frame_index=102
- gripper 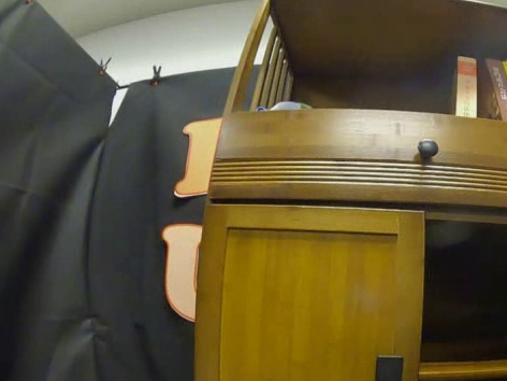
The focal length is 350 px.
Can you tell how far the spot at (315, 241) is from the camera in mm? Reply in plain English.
The depth of the spot at (315, 241) is 387 millimeters.
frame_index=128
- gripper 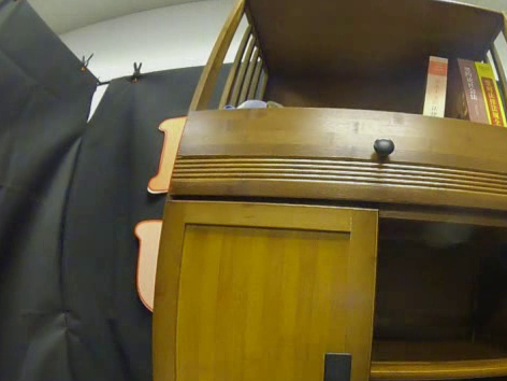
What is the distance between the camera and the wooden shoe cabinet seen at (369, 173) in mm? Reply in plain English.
From the lens, the wooden shoe cabinet seen at (369, 173) is about 409 millimeters away.
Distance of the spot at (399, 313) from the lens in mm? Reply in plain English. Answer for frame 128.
The spot at (399, 313) appears at a camera distance of 673 millimeters.
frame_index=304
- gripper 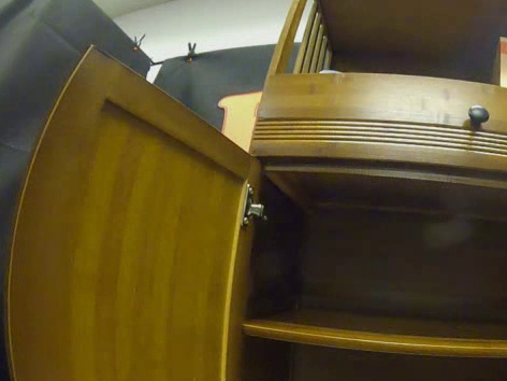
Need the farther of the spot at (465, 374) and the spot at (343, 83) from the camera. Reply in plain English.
Between the spot at (465, 374) and the spot at (343, 83), the object deeper in the scene is the spot at (465, 374).
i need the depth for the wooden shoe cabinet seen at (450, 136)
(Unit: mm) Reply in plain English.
The wooden shoe cabinet seen at (450, 136) is at a depth of 338 millimeters.
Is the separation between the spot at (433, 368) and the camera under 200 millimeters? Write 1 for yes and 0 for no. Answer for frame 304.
0
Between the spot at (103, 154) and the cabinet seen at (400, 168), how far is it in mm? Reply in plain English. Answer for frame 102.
In the real scene, the cabinet seen at (400, 168) and the spot at (103, 154) are separated by 991 millimeters, point to point.
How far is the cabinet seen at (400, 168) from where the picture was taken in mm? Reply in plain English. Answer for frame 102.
In camera coordinates, the cabinet seen at (400, 168) has a depth of 395 millimeters.
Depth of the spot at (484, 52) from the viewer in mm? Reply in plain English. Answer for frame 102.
Relative to the camera, the spot at (484, 52) sits at a depth of 646 millimeters.
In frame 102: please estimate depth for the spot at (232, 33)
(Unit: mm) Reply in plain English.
The spot at (232, 33) appears at a camera distance of 1670 millimeters.
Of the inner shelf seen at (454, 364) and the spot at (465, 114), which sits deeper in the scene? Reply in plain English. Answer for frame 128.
Of the inner shelf seen at (454, 364) and the spot at (465, 114), the one sitting further away is the spot at (465, 114).
